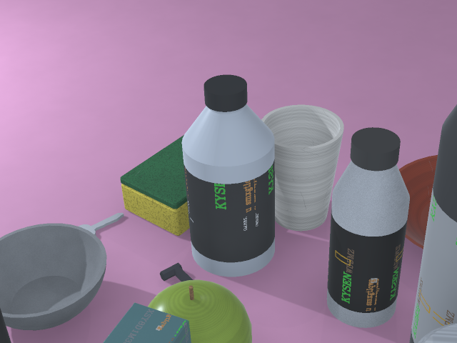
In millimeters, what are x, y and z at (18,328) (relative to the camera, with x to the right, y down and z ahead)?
(-144, 108, 497)

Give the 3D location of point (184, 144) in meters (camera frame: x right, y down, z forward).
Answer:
(-0.032, -0.019, 0.520)

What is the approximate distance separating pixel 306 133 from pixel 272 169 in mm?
89

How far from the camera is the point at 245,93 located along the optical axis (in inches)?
19.62

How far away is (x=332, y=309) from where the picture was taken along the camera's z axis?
0.52 m

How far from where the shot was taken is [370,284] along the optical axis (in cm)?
48.6

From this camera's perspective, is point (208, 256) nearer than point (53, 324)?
No

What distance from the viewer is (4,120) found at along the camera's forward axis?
0.77 m

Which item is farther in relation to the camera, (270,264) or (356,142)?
(270,264)

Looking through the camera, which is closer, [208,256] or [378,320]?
[378,320]

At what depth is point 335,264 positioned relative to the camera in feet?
1.62

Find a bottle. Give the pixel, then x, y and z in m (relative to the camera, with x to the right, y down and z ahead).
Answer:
[368, 231], at (0.089, 0.038, 0.461)

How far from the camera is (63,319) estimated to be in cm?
49.8

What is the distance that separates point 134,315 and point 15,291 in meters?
0.19

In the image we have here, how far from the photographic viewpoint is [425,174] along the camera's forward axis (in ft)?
2.07

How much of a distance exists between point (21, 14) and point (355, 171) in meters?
0.69

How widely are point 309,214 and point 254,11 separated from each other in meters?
0.47

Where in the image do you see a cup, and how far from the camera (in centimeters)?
[304, 165], 55.2 centimeters

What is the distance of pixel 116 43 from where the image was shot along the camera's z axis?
91.4cm
